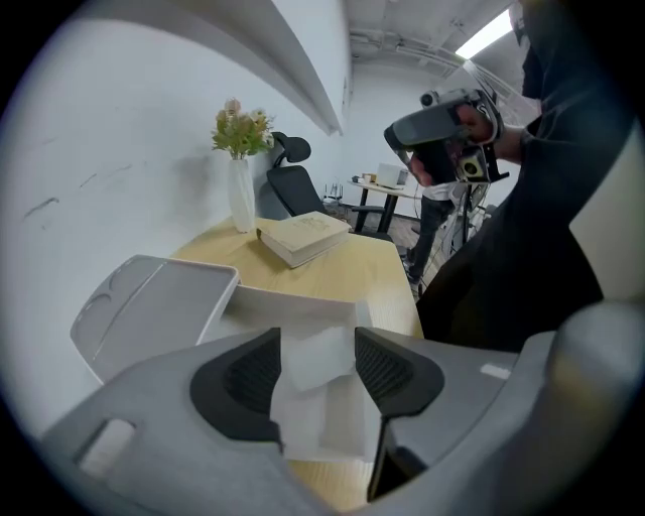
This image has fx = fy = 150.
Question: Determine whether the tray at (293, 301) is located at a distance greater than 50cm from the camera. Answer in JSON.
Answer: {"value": false}

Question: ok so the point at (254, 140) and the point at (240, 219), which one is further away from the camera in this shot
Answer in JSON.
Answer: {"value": "point at (240, 219)"}

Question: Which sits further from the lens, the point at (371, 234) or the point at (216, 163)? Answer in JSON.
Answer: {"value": "point at (371, 234)"}

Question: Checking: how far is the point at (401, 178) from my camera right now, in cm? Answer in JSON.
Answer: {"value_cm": 147.2}

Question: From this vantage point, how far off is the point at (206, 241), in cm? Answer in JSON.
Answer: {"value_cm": 39.0}

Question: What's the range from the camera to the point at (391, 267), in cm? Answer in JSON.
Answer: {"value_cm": 38.6}

